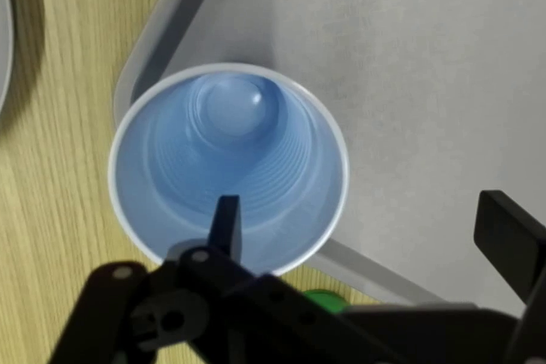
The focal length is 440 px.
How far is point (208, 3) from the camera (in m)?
0.256
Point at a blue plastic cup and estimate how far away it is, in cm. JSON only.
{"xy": [228, 132], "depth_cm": 28.7}
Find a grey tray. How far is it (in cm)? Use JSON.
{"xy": [471, 53], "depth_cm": 27.7}
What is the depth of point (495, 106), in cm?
29.1
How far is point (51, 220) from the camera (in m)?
0.306
